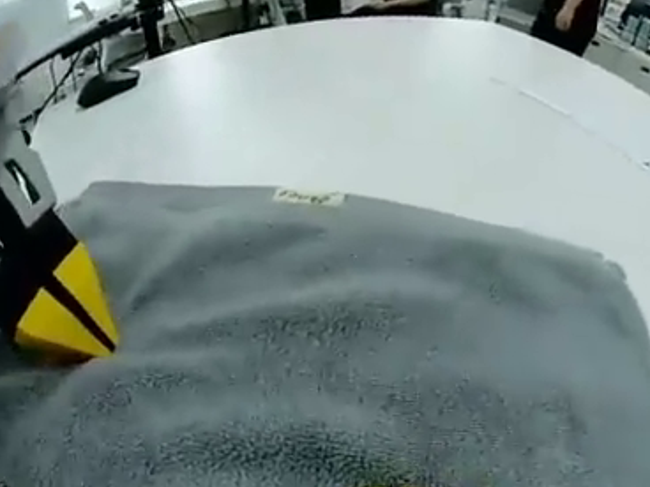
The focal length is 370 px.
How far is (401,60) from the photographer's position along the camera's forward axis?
461mm

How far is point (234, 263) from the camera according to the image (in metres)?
0.17

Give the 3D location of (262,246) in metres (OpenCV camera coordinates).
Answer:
(-0.030, 0.001, 0.176)

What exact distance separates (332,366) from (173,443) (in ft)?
0.22

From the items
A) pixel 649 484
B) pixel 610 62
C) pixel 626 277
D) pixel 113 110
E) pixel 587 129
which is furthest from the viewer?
pixel 610 62

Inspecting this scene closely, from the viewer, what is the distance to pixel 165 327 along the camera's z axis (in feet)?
0.48

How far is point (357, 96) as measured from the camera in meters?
0.35

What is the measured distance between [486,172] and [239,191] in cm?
17.0

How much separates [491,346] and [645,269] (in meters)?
0.15

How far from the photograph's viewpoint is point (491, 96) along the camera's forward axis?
377mm

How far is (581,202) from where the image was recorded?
22.9 cm

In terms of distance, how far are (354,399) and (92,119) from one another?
45.5 centimetres

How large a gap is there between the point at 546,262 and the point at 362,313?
3.97 inches

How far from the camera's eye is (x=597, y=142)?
32.0cm

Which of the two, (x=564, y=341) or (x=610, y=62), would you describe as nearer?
(x=564, y=341)

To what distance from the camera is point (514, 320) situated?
0.481 ft

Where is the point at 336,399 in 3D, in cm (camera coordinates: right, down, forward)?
(0.3, 5.5, 12.4)

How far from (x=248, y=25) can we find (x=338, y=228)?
192.4 cm

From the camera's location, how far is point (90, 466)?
10.2 centimetres

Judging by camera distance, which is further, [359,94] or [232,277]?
[359,94]

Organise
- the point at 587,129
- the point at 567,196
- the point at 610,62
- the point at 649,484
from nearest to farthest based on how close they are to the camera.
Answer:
the point at 649,484 < the point at 567,196 < the point at 587,129 < the point at 610,62

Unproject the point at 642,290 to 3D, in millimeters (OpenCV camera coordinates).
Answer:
(192, 20, 167)

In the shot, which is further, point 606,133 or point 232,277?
point 606,133
